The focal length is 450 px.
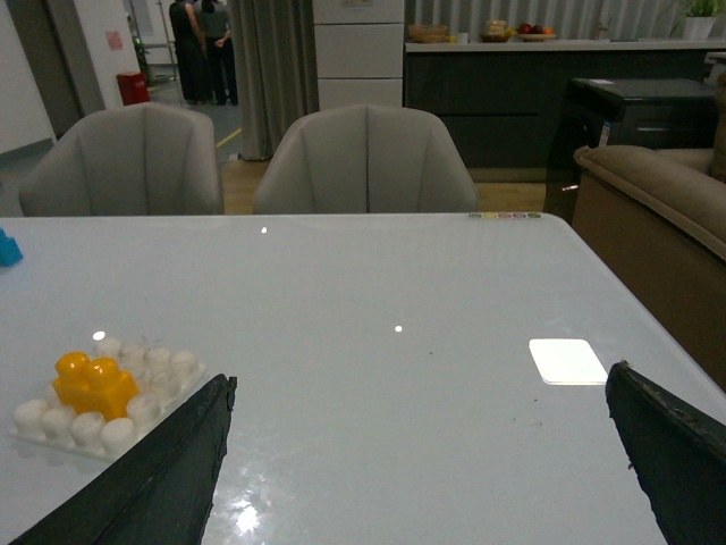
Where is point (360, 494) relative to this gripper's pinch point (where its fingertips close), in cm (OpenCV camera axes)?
(-1.1, 15.5, 26.7)

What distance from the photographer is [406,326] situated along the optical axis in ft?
1.88

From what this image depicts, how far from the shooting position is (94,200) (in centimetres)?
108.3

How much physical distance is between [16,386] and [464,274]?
57.8cm

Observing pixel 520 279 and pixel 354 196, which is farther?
pixel 354 196

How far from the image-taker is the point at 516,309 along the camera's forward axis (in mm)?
598

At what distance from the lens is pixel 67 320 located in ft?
1.95

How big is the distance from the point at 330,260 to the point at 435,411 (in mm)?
351

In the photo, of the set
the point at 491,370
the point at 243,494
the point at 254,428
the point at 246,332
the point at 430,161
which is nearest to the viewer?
the point at 243,494

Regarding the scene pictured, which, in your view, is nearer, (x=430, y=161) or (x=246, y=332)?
(x=246, y=332)

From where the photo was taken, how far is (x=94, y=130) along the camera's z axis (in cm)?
105.2

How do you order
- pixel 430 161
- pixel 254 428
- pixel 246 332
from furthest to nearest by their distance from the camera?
pixel 430 161 > pixel 246 332 > pixel 254 428

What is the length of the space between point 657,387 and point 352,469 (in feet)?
1.12

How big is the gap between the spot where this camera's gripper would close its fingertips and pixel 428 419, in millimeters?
359

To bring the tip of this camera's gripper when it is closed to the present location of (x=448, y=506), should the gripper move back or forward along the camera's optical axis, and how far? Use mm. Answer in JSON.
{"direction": "forward", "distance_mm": 258}

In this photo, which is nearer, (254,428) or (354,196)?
(254,428)

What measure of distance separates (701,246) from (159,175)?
128.8cm

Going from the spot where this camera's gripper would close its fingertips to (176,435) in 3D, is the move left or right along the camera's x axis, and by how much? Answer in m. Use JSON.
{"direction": "left", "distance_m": 0.041}

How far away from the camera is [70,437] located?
15.88 inches

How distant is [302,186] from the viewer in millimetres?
990

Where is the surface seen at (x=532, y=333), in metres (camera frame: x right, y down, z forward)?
(0.207, 0.068, 0.553)

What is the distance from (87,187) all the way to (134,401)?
2.824 ft

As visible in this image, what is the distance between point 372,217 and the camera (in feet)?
2.89

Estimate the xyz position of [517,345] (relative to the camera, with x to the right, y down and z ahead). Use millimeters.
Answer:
(182, 80, 534)

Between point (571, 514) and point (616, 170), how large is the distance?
1.35 metres

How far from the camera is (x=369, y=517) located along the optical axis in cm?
35.2

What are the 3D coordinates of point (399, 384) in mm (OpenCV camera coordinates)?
(38, 113, 479)
